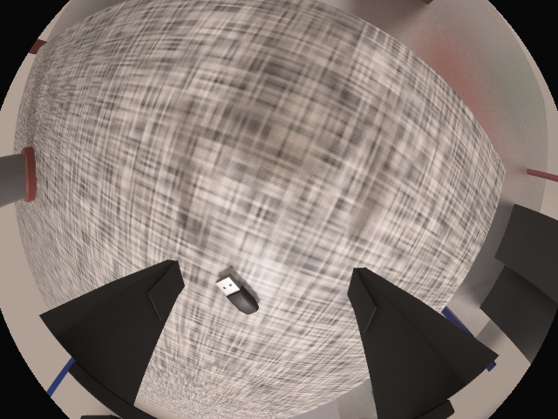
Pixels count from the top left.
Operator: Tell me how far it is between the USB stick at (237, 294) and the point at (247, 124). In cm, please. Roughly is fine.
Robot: Approximately 10 cm
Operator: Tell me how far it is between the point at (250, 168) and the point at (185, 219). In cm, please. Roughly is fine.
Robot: Approximately 5 cm
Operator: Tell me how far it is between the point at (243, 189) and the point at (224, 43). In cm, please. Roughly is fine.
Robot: Approximately 9 cm
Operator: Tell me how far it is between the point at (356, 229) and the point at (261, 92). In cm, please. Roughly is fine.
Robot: Approximately 9 cm
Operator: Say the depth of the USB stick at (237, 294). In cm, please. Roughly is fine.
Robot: Approximately 11 cm
